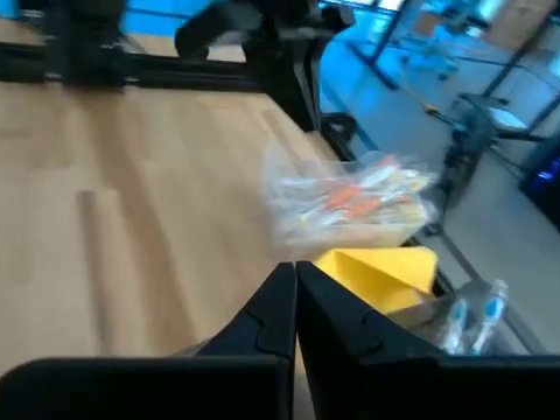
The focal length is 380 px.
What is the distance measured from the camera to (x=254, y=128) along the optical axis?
630 mm

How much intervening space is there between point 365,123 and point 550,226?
4.597ft

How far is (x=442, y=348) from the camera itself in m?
0.408

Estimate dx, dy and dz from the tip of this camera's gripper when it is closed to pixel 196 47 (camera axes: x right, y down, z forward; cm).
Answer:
(-6.0, -12.3, 13.0)

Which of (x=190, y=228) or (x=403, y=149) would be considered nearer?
(x=190, y=228)

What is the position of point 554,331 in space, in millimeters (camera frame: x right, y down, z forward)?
(1341, 597, 1885)

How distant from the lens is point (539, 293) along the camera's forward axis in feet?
6.726

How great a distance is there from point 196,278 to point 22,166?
0.802 ft

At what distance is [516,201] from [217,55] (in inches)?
102.50

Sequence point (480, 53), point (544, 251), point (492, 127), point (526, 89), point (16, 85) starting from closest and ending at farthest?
1. point (16, 85)
2. point (492, 127)
3. point (544, 251)
4. point (526, 89)
5. point (480, 53)

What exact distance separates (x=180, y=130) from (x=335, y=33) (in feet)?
1.014

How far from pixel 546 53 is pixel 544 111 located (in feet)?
4.308

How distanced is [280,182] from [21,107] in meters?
0.359

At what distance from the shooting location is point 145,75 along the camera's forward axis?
1.973 ft

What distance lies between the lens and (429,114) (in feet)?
10.446

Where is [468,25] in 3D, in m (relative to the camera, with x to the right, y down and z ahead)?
(1.798, -1.770, 3.658)

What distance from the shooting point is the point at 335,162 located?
63.8 centimetres

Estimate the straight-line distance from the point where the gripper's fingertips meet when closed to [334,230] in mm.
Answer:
355

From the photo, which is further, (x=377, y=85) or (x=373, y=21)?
(x=373, y=21)

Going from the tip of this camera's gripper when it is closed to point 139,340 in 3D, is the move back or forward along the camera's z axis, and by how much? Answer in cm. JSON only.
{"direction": "forward", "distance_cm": 23.0}

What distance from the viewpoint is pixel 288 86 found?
297 mm

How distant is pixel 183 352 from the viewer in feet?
1.114

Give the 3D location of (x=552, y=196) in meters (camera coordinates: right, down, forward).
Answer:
(1.829, -0.090, 2.596)

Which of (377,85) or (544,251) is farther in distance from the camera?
(377,85)

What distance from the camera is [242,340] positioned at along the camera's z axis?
0.062m

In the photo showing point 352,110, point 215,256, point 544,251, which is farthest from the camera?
point 352,110

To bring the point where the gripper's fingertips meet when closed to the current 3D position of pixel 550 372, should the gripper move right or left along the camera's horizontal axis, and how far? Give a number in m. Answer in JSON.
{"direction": "right", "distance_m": 0.019}
